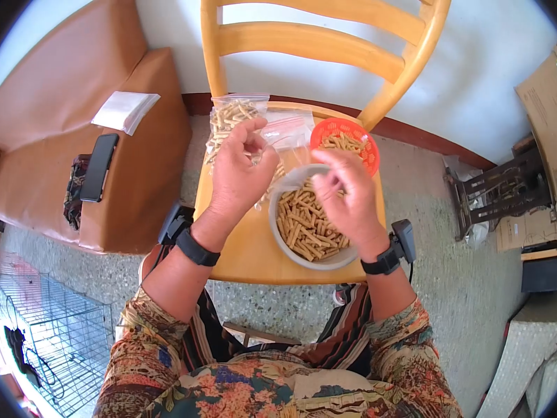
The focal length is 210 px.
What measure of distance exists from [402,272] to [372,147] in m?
0.301

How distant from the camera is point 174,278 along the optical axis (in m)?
0.242

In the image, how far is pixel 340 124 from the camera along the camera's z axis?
46.5 centimetres

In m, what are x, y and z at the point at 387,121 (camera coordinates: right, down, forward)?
(0.594, -0.483, 0.990)

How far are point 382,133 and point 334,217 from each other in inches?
40.94

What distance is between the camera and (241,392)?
19.1 centimetres

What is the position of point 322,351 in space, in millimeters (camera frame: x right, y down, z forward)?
(92, 300, 371)

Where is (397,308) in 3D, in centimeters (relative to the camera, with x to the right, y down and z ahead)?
(18.6, 15.7, 27.3)

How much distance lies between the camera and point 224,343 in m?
0.364

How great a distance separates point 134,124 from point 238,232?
1.140 feet

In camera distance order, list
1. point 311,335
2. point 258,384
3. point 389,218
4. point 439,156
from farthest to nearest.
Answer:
point 439,156
point 389,218
point 311,335
point 258,384

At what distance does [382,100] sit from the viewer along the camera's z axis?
40.5 cm

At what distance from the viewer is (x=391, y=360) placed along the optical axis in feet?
0.782

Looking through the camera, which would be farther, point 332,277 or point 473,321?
point 473,321

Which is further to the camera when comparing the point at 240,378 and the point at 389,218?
the point at 389,218

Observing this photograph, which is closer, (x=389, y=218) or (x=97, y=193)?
(x=97, y=193)

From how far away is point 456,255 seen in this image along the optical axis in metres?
0.908

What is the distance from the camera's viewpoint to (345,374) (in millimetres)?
250

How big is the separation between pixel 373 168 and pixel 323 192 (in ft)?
0.795

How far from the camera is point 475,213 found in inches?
30.42

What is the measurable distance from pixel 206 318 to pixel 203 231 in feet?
0.682

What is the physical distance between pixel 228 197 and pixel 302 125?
12.92 inches

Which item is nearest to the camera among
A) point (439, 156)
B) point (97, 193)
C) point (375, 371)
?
point (375, 371)
